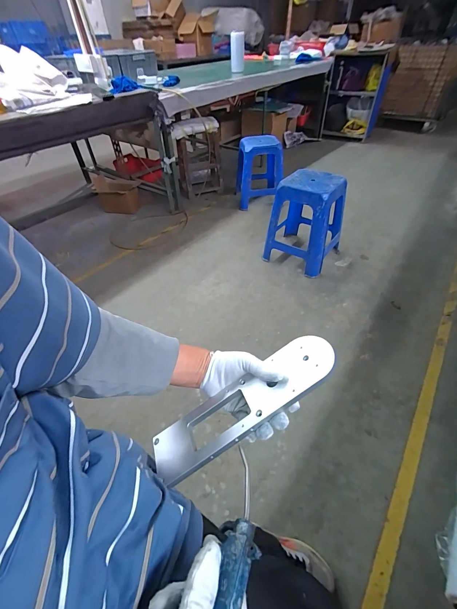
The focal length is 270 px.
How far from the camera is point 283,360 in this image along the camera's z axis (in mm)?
408

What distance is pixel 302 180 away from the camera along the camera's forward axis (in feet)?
3.964

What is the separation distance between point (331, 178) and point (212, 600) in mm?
1322

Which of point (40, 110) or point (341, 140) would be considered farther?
point (341, 140)

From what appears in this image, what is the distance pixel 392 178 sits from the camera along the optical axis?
5.622 ft

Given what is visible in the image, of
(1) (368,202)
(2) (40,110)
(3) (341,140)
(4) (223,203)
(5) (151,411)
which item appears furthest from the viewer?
(3) (341,140)

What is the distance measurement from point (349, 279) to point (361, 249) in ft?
0.854

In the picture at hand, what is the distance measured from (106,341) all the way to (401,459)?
0.894 meters

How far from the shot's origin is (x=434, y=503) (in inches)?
27.70

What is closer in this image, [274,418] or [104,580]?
[104,580]

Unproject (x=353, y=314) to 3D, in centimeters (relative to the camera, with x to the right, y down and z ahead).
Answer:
(53.9, 4.5, 116.5)

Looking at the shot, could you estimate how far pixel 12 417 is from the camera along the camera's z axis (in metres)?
0.202

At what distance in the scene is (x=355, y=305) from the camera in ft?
3.901

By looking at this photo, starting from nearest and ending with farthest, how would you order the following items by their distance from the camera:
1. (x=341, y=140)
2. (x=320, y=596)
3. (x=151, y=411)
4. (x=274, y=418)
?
(x=274, y=418) < (x=320, y=596) < (x=151, y=411) < (x=341, y=140)

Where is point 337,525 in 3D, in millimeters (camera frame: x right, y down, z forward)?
(294, 593, 723)

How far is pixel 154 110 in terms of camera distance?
139.8cm

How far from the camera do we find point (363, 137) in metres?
2.167

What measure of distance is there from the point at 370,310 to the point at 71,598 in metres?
1.216

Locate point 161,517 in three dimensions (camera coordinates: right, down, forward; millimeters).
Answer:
(-71, 228, 288)

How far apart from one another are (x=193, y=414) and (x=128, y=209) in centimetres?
180.0

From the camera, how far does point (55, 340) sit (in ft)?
0.853

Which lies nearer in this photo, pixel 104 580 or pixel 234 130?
pixel 104 580

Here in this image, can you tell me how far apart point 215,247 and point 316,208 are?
2.177ft
